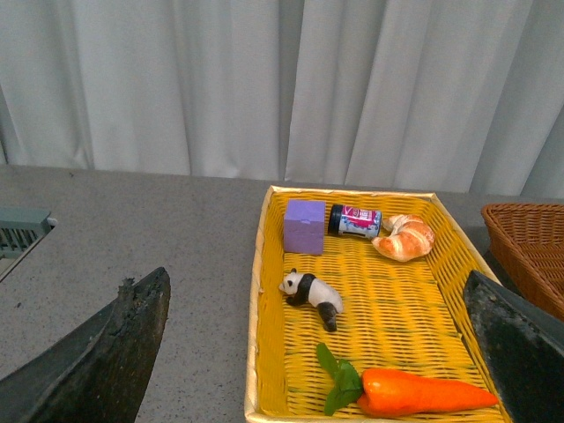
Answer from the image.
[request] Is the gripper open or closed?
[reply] The gripper is open, with its two fingers wide apart.
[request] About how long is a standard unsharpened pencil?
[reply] About 19 cm
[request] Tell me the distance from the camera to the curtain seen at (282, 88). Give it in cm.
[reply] roughly 64.5 cm
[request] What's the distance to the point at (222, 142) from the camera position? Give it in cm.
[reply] roughly 70.4 cm
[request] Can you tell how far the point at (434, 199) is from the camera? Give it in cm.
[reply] roughly 58.2 cm
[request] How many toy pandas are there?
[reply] Just one
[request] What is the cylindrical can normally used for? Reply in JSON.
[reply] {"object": "can", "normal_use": "holding a drink or food"}
